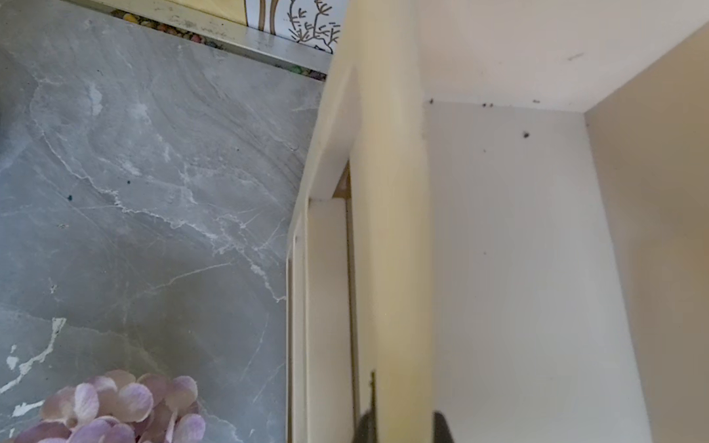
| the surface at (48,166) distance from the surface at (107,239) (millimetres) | 64 |
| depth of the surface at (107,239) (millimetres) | 324 |
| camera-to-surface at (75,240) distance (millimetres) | 320 |
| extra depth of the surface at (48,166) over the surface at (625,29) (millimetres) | 197 |
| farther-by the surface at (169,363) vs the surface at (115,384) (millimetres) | 89 |
